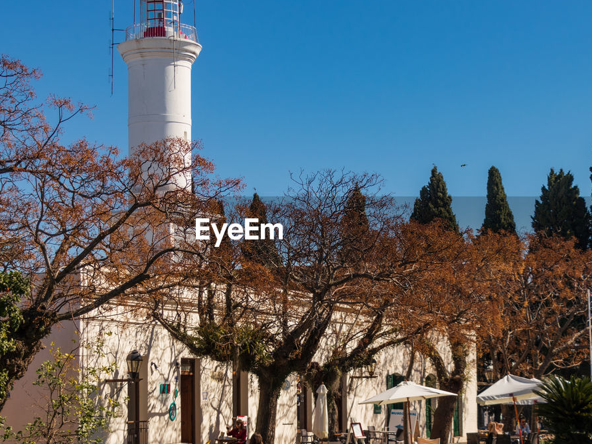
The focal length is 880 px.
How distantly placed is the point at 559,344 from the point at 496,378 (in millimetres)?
3130

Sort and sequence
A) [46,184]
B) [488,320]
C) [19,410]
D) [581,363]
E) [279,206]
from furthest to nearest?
[581,363] > [488,320] > [279,206] > [19,410] > [46,184]

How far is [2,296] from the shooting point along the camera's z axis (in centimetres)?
1514

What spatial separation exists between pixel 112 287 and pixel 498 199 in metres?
38.4

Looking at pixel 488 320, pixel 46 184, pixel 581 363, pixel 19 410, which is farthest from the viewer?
pixel 581 363

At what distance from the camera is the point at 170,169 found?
55.1 feet

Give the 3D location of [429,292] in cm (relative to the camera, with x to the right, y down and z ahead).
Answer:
(359, 189, 2346)

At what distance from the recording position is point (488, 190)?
53821 mm

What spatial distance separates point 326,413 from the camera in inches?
1130

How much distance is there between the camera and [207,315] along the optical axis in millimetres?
21090

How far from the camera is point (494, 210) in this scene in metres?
53.1

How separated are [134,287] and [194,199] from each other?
104 inches

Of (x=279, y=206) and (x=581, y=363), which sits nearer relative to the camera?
(x=279, y=206)

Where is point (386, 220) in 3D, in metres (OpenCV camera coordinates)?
(2.44, -0.05, 23.60)

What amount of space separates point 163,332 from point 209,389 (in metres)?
2.51

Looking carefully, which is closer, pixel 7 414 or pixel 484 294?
pixel 7 414

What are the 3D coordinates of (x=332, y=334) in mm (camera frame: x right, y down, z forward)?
(1190, 3691, 28777)

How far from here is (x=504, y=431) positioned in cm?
3208

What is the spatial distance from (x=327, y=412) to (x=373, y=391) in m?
3.67

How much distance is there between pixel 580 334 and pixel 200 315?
2183cm

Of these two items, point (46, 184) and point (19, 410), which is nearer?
point (46, 184)

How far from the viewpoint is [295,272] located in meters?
21.4

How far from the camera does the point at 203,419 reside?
23.3 meters
